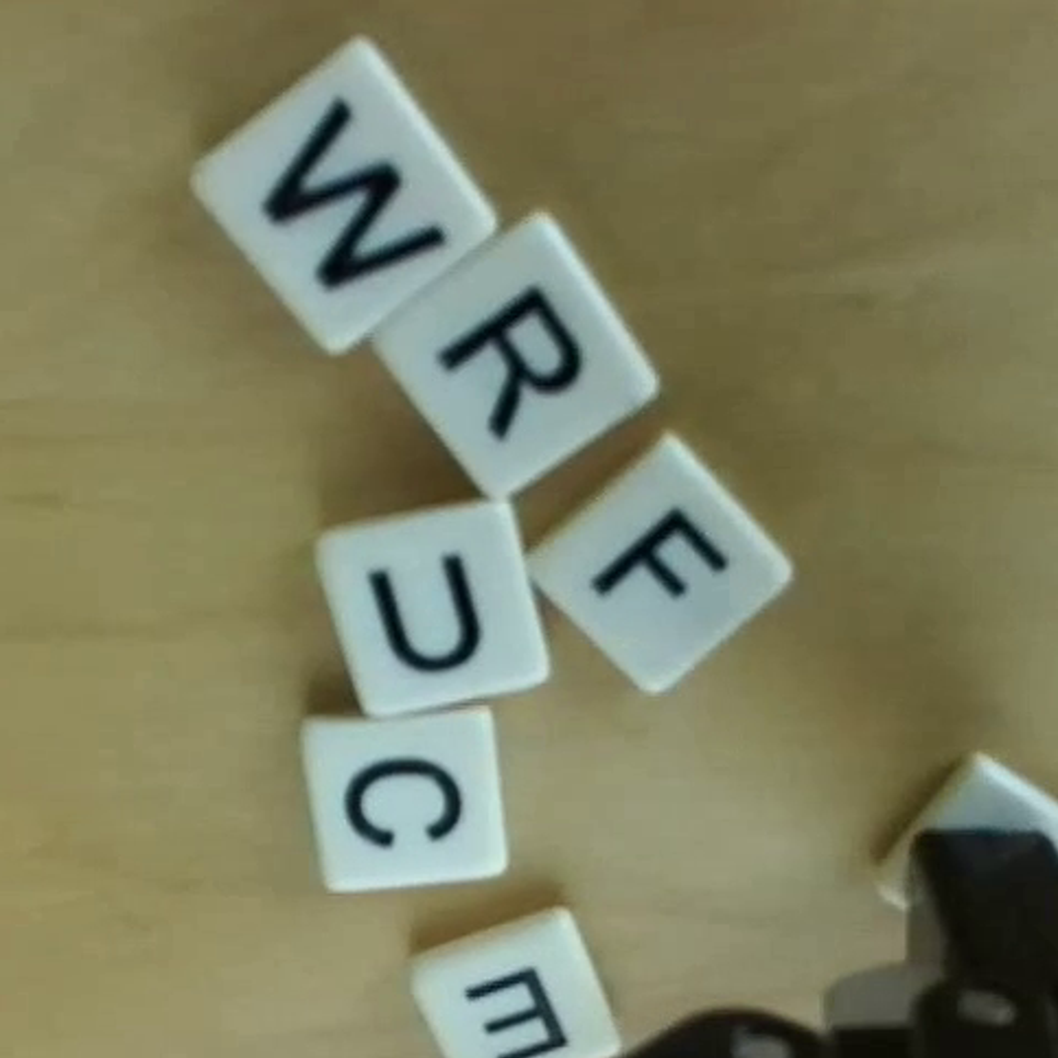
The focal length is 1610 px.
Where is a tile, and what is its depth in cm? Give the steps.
Location: (338, 191)
Opposite edges: (257, 269), (433, 128)
Apparent span = √((433 − 257)² + (269 − 128)²) = 226 px
Real span ≈ 1.9 cm
Distance from the camera = focal length × real span ÷ apparent span = 1610 × 1.9 ÷ 226 = 13.5 cm
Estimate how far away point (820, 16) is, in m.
0.14
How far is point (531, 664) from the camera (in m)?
0.15
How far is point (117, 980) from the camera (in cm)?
16.9
